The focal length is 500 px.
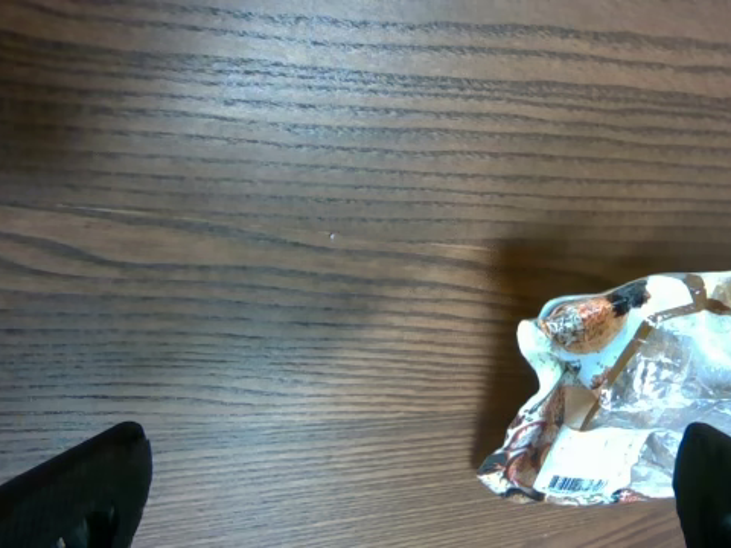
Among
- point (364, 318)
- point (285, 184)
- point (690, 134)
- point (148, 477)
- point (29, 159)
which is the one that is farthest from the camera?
point (690, 134)

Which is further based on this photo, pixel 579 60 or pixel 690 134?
pixel 690 134

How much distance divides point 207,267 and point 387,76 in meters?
0.08

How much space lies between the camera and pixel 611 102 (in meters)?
0.18

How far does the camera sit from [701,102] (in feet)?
0.63

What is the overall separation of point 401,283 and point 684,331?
9.6 cm

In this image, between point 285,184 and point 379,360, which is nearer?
point 285,184

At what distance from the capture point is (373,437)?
198 millimetres

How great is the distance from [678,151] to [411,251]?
126 millimetres

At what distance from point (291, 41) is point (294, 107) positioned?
0.02 metres

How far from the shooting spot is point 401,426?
201 mm

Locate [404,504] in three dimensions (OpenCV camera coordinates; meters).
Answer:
(0.018, 0.103, 0.219)

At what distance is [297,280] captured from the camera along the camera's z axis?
162 mm

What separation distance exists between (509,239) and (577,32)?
75mm

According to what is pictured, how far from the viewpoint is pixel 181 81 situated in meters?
0.13

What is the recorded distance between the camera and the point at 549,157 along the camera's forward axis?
0.18m

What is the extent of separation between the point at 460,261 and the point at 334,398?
2.71 inches

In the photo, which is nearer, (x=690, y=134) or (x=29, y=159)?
(x=29, y=159)

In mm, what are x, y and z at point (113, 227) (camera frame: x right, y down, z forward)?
(-67, -12, 138)

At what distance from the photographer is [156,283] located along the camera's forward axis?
0.15 metres

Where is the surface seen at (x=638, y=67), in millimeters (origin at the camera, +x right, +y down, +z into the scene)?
(102, -77, 176)

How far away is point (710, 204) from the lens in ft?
0.71

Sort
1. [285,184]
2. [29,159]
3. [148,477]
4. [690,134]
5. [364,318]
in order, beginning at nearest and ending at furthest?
[148,477]
[29,159]
[285,184]
[364,318]
[690,134]
